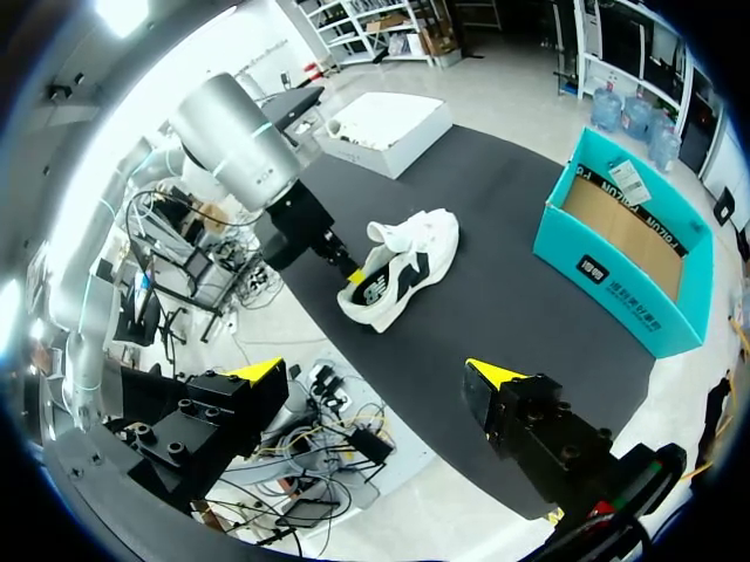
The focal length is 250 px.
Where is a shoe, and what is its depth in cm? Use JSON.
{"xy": [399, 264], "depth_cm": 42.1}
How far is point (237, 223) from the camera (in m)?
2.27
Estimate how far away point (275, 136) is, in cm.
24.5
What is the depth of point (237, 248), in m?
1.99
